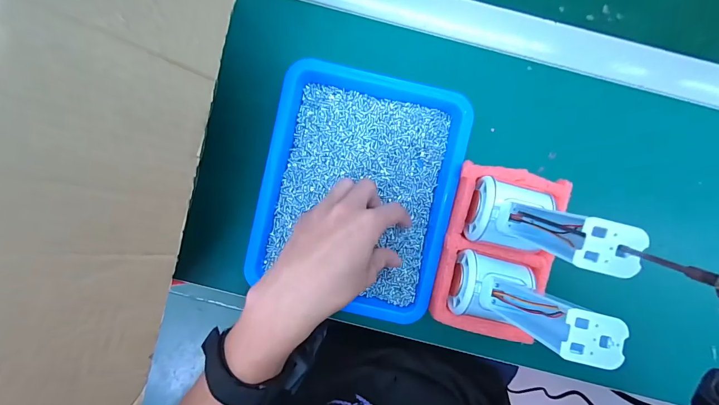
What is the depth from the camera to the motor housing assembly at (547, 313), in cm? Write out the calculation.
Opposite edges: (457, 264), (629, 336)
True size parallel to the image plane ≈ 13.2 cm
Size in the image = √((629 - 457)² + (336 - 264)²) = 186 px
Focal length ≈ 320 px
Depth = focal length × true size / size in the image = 320 × 13.2 / 186 = 22.7 cm
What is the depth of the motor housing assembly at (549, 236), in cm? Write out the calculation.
Opposite edges: (477, 200), (649, 246)
True size parallel to the image plane ≈ 12.7 cm
Size in the image = √((649 - 477)² + (246 - 200)²) = 178 px
Depth = focal length × true size / size in the image = 320 × 12.7 / 178 = 22.8 cm
